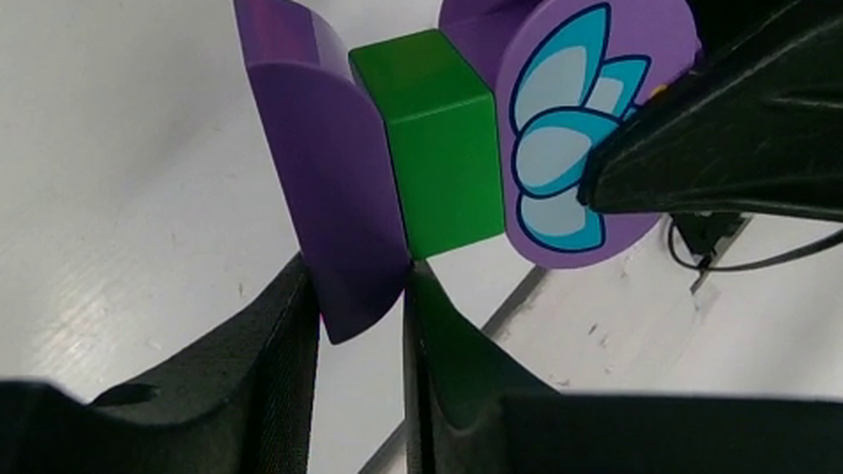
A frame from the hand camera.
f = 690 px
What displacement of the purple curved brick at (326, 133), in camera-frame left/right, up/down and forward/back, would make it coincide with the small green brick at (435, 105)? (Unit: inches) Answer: right by 0.7, then up by 0.2, then forward by 0.1
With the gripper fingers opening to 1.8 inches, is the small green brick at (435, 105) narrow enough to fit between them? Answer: yes
